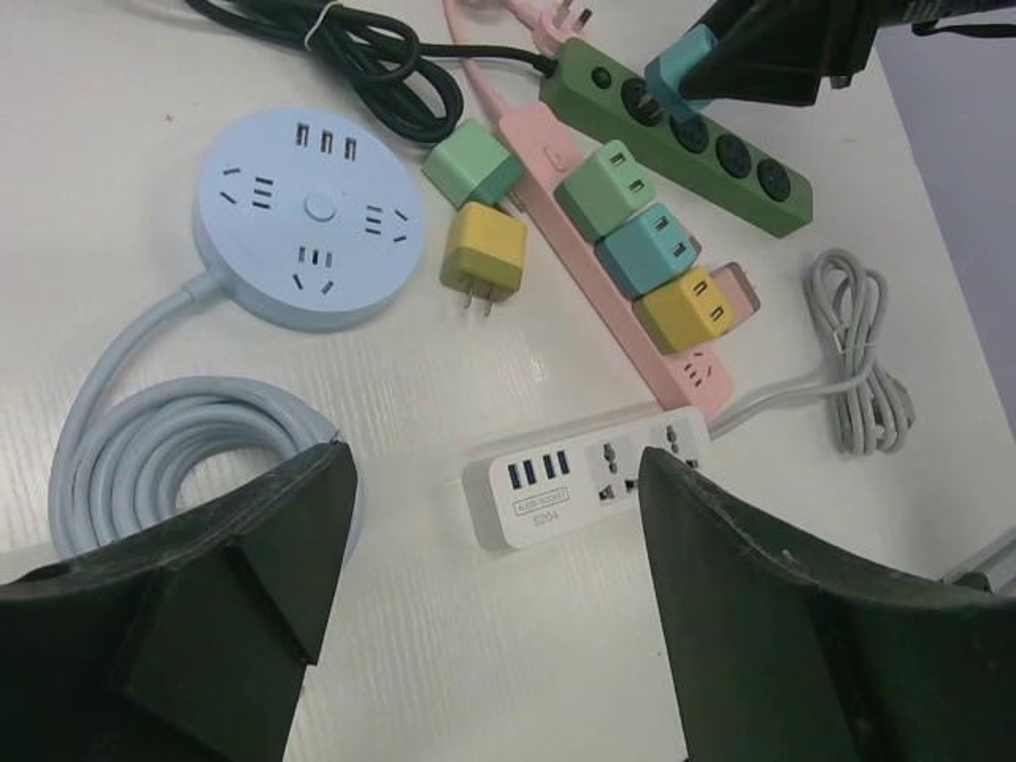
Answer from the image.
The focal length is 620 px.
If someone named the wrong side of the yellow plug @ (686, 313) for the white power strip from the camera's view, which side would a correction say: left or right? Left
To set a block down between the round blue socket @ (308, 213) and the white power strip in the image, which side of the white power strip should it go on, left or right? Left
If one were laid flat on top of the other, which could completely hide the other from above, the round blue socket or the teal plug @ (651, 250)? The round blue socket
If a slot were cut just big enough for the teal plug @ (651, 250) to pass through lying flat, could the round blue socket also pass through it? No
Suppose a pointer is wrongly resting on the round blue socket instead of the teal plug @ (651, 250). To fix it, should it slide left or right in the picture? Right
The yellow plug @ (686, 313) lands on which side, right or left, if the image is flipped side-to-side? Left
